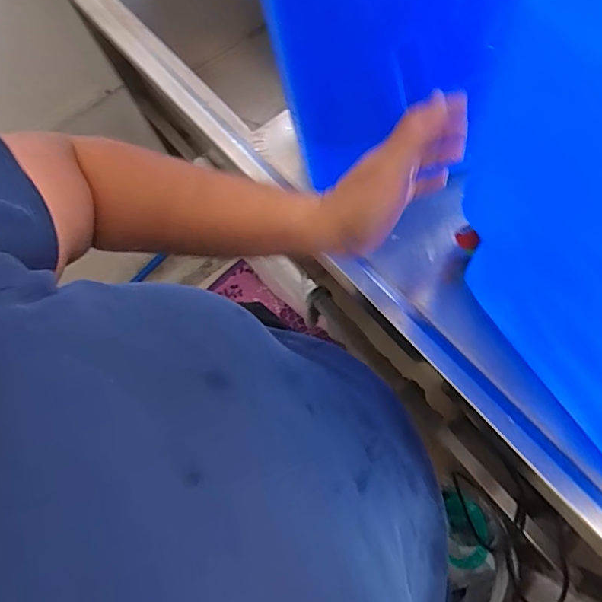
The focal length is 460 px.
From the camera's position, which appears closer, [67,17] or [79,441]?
[79,441]

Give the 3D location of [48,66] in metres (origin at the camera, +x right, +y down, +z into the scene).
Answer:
(-0.561, -0.528, 1.043)

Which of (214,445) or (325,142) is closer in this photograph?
(214,445)

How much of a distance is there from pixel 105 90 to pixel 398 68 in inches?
40.65

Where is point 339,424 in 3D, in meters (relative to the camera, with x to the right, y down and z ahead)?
(0.023, 0.067, 0.269)

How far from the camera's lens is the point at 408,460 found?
1.123 ft

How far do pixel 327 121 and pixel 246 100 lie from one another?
934 mm

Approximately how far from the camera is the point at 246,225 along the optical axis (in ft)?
1.126

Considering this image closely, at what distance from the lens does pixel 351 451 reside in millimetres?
266

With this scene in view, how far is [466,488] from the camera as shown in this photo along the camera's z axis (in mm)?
991

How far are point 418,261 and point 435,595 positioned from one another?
335 mm

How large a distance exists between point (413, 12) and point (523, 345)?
0.310 metres

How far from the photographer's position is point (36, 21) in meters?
0.918

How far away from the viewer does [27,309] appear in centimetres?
19.9

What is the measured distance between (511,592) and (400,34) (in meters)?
1.005

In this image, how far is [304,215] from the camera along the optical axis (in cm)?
33.6

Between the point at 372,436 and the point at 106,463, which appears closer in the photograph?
the point at 106,463

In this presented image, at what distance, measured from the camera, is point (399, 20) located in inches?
12.68

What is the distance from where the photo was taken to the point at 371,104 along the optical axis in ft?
1.302

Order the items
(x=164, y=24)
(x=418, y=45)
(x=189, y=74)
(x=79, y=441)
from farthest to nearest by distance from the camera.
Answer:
(x=164, y=24)
(x=189, y=74)
(x=418, y=45)
(x=79, y=441)

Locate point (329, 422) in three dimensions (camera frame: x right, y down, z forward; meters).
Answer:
(0.017, 0.063, 0.259)

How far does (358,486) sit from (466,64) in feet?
1.045

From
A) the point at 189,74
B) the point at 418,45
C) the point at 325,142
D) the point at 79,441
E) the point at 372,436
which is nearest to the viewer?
the point at 79,441
